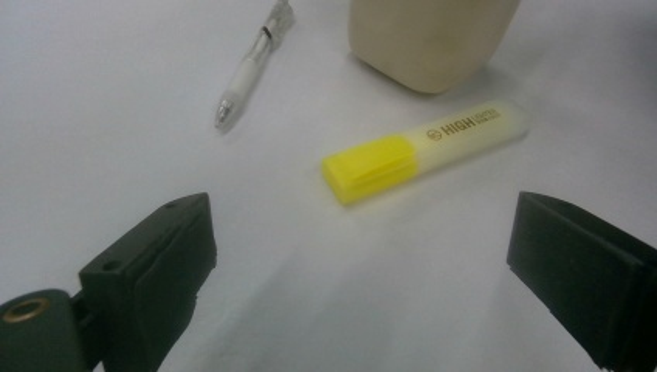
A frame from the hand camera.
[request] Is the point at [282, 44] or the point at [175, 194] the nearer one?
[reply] The point at [175, 194]
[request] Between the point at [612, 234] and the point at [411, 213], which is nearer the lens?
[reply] The point at [612, 234]
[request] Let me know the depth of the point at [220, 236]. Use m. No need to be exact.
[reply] About 0.14 metres
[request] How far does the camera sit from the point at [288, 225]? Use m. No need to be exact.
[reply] About 0.15 metres
